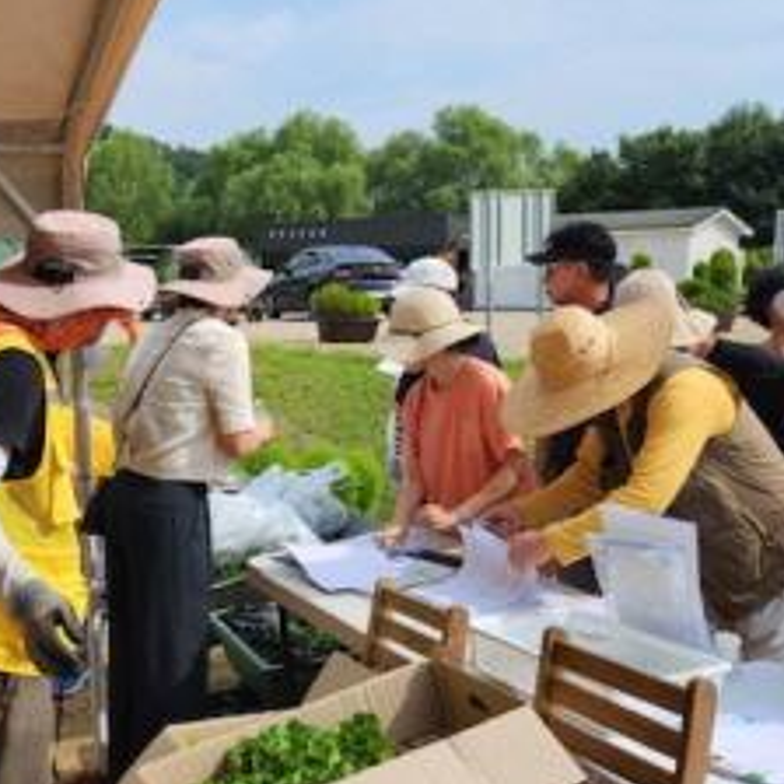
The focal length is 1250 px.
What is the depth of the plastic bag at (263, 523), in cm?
396.5
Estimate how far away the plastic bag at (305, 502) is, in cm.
415.2
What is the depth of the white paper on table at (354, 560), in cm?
323.4
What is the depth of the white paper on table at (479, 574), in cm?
285.2
